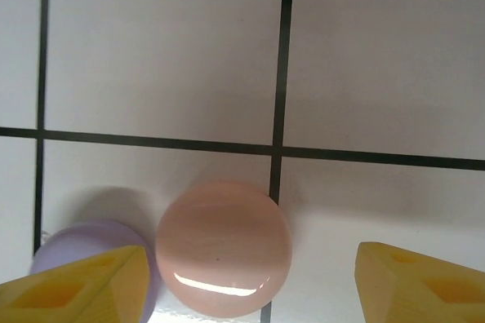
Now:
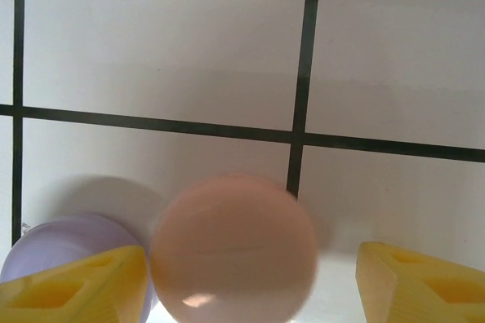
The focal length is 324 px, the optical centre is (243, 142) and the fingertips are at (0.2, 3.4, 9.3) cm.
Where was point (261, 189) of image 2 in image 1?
[247, 194]
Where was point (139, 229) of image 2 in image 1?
[146, 232]
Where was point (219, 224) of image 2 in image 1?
[212, 223]
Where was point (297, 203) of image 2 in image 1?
[277, 206]
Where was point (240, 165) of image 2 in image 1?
[229, 176]
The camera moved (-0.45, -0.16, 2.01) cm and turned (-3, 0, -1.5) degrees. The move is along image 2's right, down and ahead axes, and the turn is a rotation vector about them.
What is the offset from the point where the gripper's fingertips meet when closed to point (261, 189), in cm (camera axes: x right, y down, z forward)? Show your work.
Match in image 1: (247, 194)
Lens distortion: small
Without the rotation = (247, 194) rotated by (3, 0, 1.5) degrees = (246, 177)
Shift in x = 246 - 261 = -15 px
Pixels from centre = 246 - 243 = 3 px
Depth = (focal length * move right - pixels from centre * move ahead) / shift = (324 * (-0.45) - 3 * 2.01) / (-15) = (-145.8 - 6.03) / (-15) = -151.83 / (-15) = 10.1 cm
Right of the camera = (x - centre x) * depth / focal length = (261 - 243) * 10.1 / 324 = 0.6 cm
Down from the camera = (y - centre y) * depth / focal length = (189 - 142) * 10.1 / 324 = 1.5 cm
Offset = (right, down, depth) - fingertips = (0.6, 1.5, 10.1) - (0.2, 3.4, 9.3) = (0.4, -1.9, 0.8) cm
If I closed now, would that point be between the fingertips? no
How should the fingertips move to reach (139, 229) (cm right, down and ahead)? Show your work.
Match in image 1: (146, 232)
Lens distortion: small
Without the rotation = (146, 232) rotated by (3, 0, 1.5) degrees = (145, 211)
Shift in y = 211 - 229 = -18 px
Pixels from centre = 211 - 142 = 69 px
Depth = (focal length * move down - pixels from centre * move ahead) / shift = (324 * (-0.16) - 69 * 2.01) / (-18) = (-51.84 - 138.69) / (-18) = -190.53 / (-18) = 10.6 cm
Right of the camera = (x - centre x) * depth / focal length = (139 - 243) * 10.6 / 324 = -3.4 cm
Down from the camera = (y - centre y) * depth / focal length = (229 - 142) * 10.6 / 324 = 2.8 cm
Offset = (right, down, depth) - fingertips = (-3.4, 2.8, 10.6) - (0.2, 3.4, 9.3) = (-3.6, -0.6, 1.3) cm
If I closed now, would that point be between the fingertips? maybe
